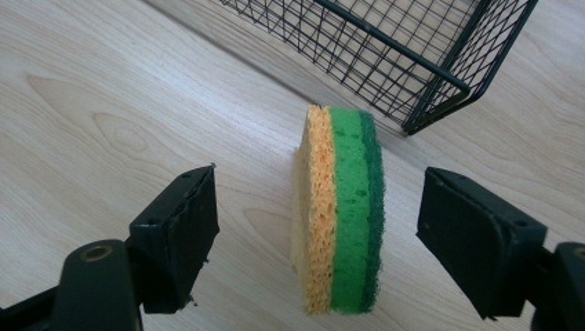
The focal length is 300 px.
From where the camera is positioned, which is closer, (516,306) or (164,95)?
(516,306)

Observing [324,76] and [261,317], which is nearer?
[261,317]

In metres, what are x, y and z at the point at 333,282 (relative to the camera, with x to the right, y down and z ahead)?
(0.015, 0.042, 0.107)

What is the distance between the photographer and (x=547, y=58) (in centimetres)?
22.6

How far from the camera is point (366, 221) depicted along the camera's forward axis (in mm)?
104

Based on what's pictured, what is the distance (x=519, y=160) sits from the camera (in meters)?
0.213

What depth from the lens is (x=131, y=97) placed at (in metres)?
0.214

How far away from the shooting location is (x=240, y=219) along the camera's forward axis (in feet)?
0.662

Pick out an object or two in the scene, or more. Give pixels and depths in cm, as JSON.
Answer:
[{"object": "sponge", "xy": [338, 214], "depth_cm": 10.4}]

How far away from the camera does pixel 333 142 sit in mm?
110

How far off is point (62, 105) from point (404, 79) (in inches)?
9.72

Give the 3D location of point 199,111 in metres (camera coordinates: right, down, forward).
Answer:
(-0.066, -0.039, 0.213)

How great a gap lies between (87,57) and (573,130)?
14.11 inches

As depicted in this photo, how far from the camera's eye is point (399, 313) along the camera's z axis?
19.5 centimetres

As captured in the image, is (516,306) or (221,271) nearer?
(516,306)

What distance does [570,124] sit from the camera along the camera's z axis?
0.218 metres

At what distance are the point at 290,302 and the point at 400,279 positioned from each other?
7.4 cm

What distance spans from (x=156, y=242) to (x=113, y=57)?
20.7 cm
